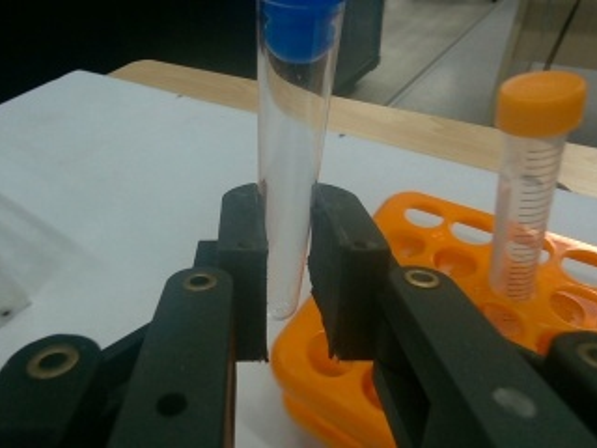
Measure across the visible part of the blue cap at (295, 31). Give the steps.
True span: about 1.1 cm
Edge pixels: (263, 31), (334, 31)
Span in the image = 334 - 263 = 71 px
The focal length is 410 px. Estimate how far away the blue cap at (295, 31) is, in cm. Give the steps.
Distance = focal length * true span / span in the image = 410 * 1.1 / 71 = 6.4 cm
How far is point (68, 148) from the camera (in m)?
0.39
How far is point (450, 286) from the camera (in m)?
0.07
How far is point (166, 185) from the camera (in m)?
0.33
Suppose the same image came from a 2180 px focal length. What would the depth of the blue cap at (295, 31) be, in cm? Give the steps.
Distance = focal length * true span / span in the image = 2180 * 1.1 / 71 = 33.8 cm
